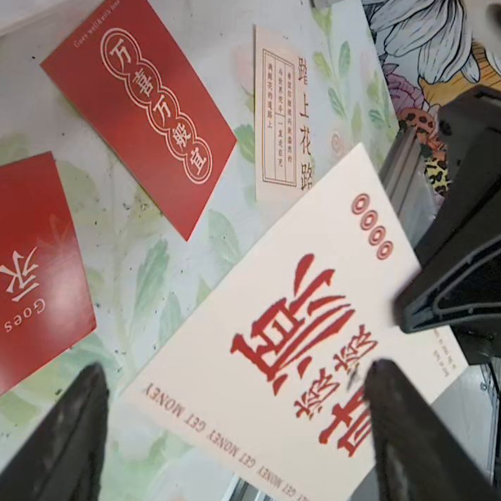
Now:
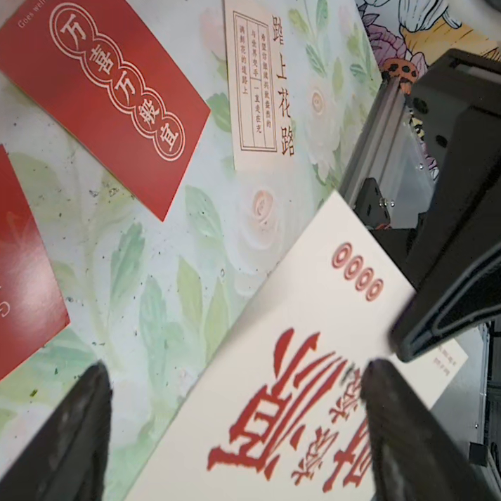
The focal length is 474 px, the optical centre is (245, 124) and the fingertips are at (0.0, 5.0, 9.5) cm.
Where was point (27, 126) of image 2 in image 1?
[74, 137]
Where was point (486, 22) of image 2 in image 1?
out of view
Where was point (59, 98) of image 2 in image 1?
[103, 114]
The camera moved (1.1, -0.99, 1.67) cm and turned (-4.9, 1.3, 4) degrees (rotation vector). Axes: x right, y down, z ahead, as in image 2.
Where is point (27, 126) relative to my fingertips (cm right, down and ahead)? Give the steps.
Same point in image 1: (74, 137)
Lens distortion: small
Without the rotation = (74, 137) rotated by (4.9, -1.3, -4) degrees = (62, 109)
Parallax in x = 62 - 27 = 35 px
Pixels from centre = 62 - 245 = -183 px
Depth = (focal length * move right - pixels from centre * move ahead) / parallax = (474 * 1.1 - (-183) * 1.67) / 35 = (521.4 - (-305.61)) / 35 = 827.01 / 35 = 23.6 cm
Right of the camera = (x - centre x) * depth / focal length = (27 - 245) * 23.6 / 474 = -10.9 cm
Down from the camera = (y - centre y) * depth / focal length = (126 - 124) * 23.6 / 474 = 0.1 cm
From the fingertips = (right, down, depth) - fingertips = (-10.9, 0.1, 23.6) - (0.0, 5.0, 9.5) = (-10.9, -4.9, 14.1) cm
If I closed now, would that point be between the fingertips? no
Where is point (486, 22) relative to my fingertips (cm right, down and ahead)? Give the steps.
Same point in image 1: out of view, so can't triangulate
Estimated depth ~ 13.2 cm
Right of the camera = (x - centre x) * depth / focal length = (486 - 245) * 13.2 / 474 = 6.7 cm
Down from the camera = (y - centre y) * depth / focal length = (22 - 124) * 13.2 / 474 = -2.8 cm
From the fingertips = (right, down, depth) - fingertips = (6.7, -2.8, 13.2) - (0.0, 5.0, 9.5) = (6.7, -7.8, 3.7) cm
If I closed now, would that point be between the fingertips? no
